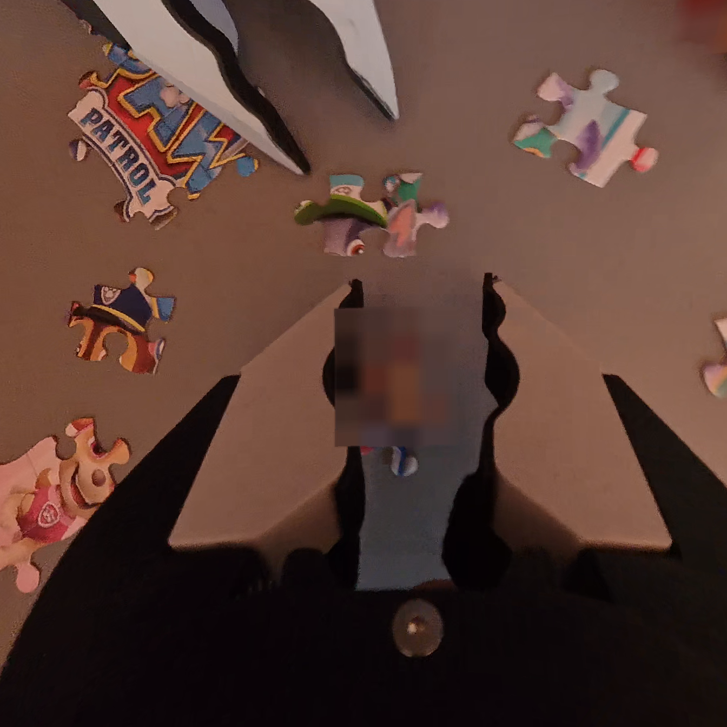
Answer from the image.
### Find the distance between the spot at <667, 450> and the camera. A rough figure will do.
7 centimeters

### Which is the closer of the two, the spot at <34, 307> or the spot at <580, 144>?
the spot at <580, 144>

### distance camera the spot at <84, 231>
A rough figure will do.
21 centimeters

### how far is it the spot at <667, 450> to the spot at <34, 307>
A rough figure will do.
24 centimeters

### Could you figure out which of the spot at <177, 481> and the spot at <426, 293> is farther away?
the spot at <426, 293>

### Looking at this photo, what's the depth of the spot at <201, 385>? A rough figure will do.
19 centimeters

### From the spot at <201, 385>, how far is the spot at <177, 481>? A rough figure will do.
12 centimeters

